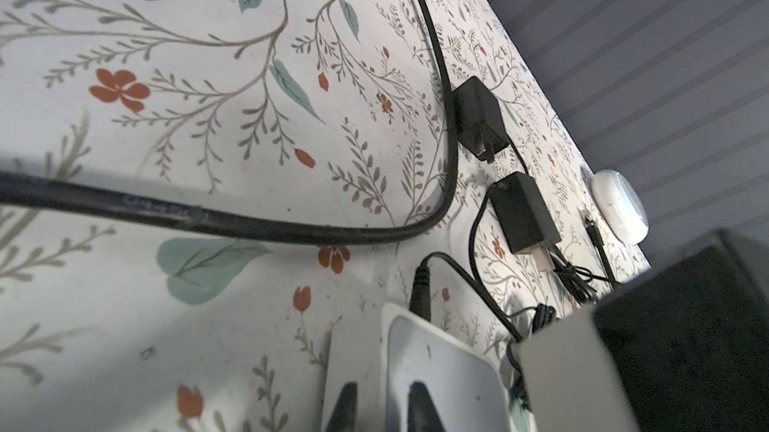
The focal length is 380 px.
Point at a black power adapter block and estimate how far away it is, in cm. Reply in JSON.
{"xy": [481, 130], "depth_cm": 27.6}
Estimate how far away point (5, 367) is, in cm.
7.1
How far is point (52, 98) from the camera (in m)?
0.097
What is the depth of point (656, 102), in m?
0.613
